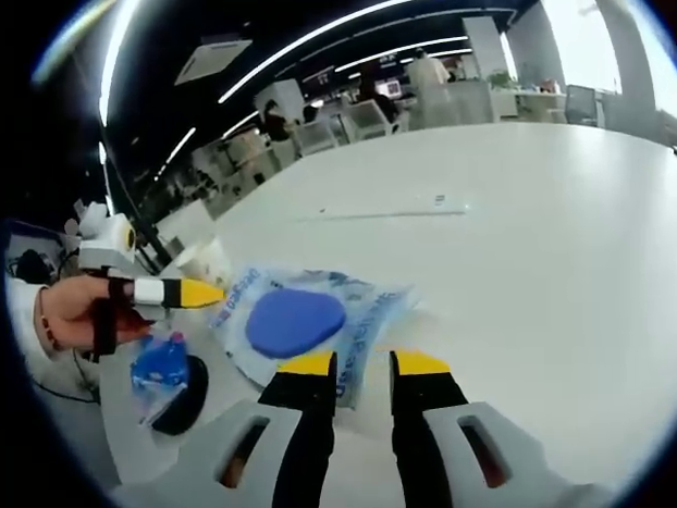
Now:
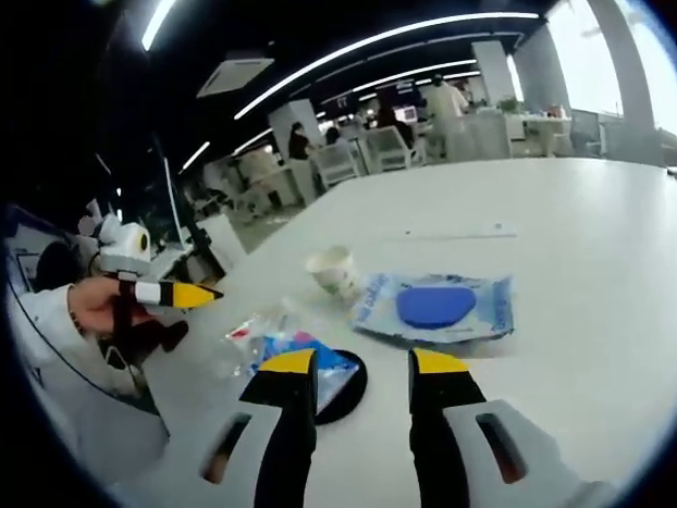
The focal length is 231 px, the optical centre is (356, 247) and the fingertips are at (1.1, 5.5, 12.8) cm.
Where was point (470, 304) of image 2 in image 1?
[334, 326]
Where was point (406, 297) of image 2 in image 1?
[266, 302]
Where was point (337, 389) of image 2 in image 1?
[171, 402]
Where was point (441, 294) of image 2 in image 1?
[304, 302]
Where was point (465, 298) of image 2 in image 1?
[329, 316]
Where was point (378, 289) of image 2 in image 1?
[243, 288]
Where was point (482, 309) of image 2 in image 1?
[347, 336]
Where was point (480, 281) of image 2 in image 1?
[369, 286]
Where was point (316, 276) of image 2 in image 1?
[182, 270]
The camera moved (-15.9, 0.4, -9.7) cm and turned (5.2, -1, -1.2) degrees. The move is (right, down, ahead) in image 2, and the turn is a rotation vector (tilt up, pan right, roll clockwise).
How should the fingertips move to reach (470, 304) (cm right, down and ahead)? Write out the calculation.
In image 1: (334, 326)
Lens distortion: too large to triangulate
Estimated depth ≈ 25.4 cm
Right of the camera ≈ 14.0 cm
Down from the camera ≈ 6.9 cm
From the fingertips = (right, down, depth) - fingertips = (14.0, 6.9, 25.4) - (1.1, 5.5, 12.8) = (12.9, 1.4, 12.6) cm
Between the fingers? no
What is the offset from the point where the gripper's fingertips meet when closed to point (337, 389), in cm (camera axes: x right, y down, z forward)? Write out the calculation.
In image 1: (171, 402)
Lens distortion: too large to triangulate
Estimated depth ≈ 20.0 cm
Right of the camera ≈ -1.9 cm
Down from the camera ≈ 14.3 cm
From the fingertips = (right, down, depth) - fingertips = (-1.9, 14.3, 20.0) - (1.1, 5.5, 12.8) = (-3.0, 8.8, 7.2) cm
Between the fingers? no
